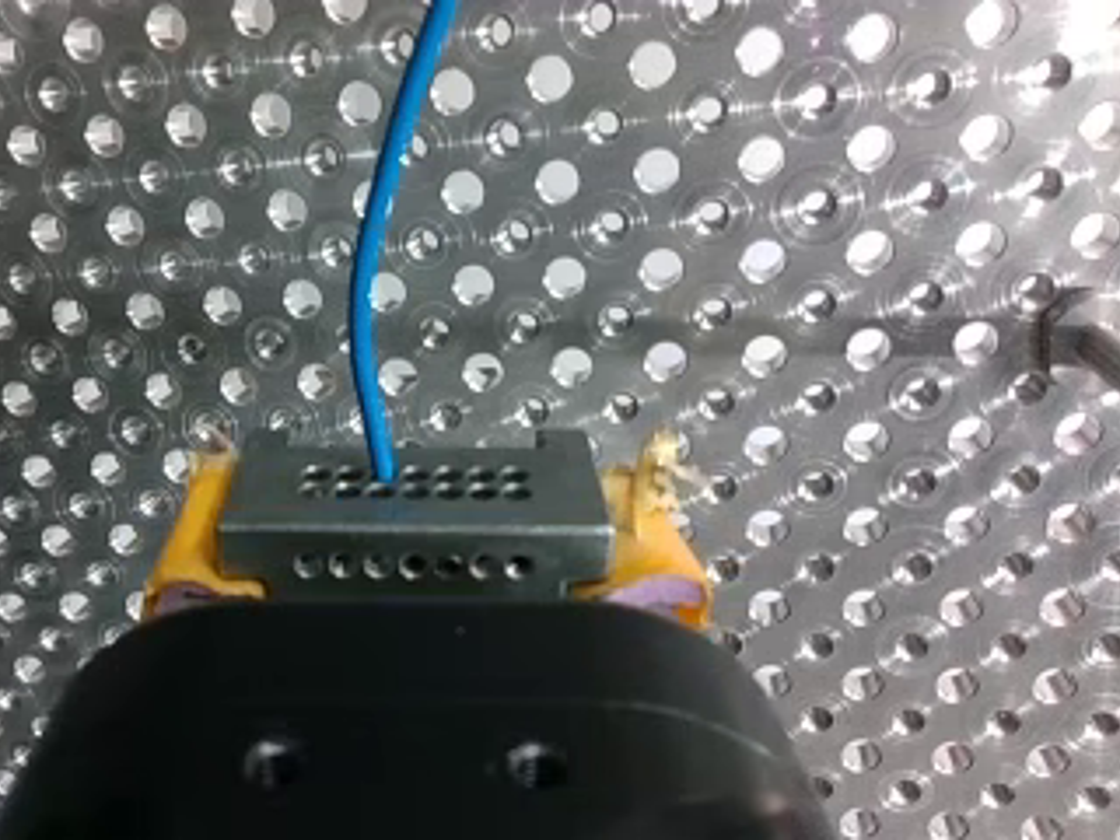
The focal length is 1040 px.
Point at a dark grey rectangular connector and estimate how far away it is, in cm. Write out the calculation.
Location: (488, 526)
Edge pixels: (225, 514), (603, 514)
Apparent span = 603 - 225 = 378 px
Real span ~ 4.3 cm
Depth = focal length * real span / apparent span = 1040 * 4.3 / 378 = 11.8 cm
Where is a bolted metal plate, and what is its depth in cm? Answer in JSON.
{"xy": [754, 201], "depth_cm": 21.1}
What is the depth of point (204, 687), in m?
0.079
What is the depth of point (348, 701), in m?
0.078
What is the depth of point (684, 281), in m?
0.220
